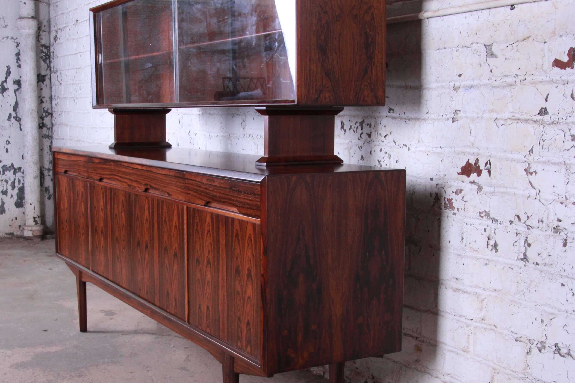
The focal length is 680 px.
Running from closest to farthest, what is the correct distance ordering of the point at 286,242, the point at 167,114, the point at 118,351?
the point at 286,242, the point at 118,351, the point at 167,114

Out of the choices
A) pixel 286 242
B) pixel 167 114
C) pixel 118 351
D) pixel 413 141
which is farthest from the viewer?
pixel 167 114

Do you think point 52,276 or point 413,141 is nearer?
point 413,141

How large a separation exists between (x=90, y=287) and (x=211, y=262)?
2288 millimetres

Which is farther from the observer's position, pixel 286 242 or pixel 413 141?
pixel 413 141

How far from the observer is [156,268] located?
2.62 m

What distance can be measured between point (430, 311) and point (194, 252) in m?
0.85

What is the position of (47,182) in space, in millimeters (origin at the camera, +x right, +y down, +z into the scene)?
(-2091, -82, 5855)

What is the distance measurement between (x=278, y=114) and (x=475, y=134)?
63cm

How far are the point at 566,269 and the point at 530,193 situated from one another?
24 cm

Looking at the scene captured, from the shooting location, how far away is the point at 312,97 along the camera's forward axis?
211 centimetres

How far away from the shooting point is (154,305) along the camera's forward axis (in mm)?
2662

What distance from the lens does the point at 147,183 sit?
2.65 m

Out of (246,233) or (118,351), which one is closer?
(246,233)

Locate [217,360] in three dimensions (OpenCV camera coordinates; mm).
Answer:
(-259, 625, 2500)

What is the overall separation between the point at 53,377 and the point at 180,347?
0.60 m

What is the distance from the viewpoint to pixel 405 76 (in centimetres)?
241

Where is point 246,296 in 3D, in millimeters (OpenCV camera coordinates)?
(-125, 321, 2072)

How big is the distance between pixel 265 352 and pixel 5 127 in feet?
14.7

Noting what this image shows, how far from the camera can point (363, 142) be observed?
103 inches

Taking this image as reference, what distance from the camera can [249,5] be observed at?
7.69ft

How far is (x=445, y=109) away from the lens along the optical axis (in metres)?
2.26

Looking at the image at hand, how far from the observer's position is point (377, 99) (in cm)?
224
